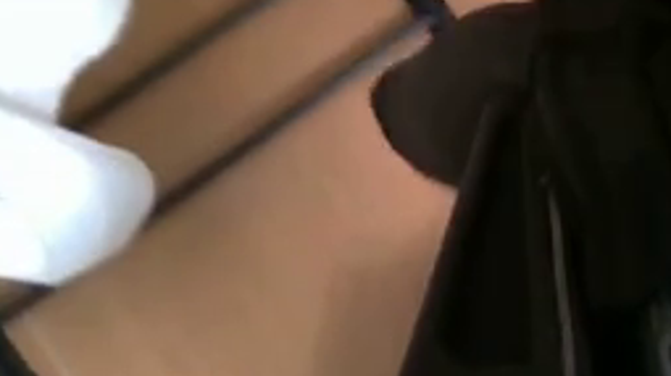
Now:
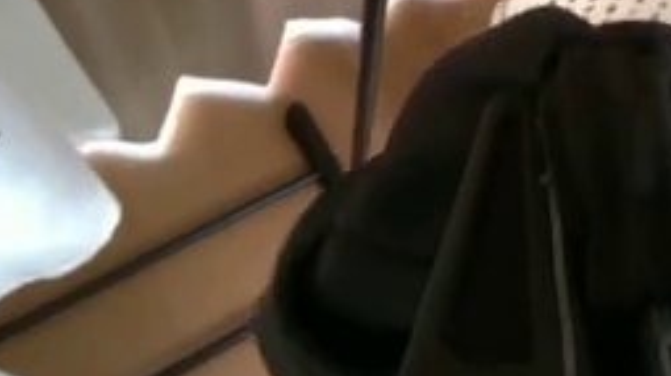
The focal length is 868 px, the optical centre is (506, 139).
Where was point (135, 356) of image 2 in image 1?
[210, 132]
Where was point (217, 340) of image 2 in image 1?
[287, 109]
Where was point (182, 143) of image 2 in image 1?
out of view
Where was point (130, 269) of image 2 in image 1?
[190, 49]
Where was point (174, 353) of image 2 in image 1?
[248, 127]
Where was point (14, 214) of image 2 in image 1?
out of view
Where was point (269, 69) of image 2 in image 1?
out of view
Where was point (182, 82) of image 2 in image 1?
out of view
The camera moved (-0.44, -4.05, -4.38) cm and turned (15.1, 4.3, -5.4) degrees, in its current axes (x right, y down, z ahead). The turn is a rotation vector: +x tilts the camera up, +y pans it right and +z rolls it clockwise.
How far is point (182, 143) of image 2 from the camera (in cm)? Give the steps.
Same point in image 1: out of view, so can't triangulate
Depth ≈ 132.1 cm
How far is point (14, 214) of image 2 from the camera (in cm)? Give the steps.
Same point in image 1: out of view, so can't triangulate
Depth ≈ 75.8 cm
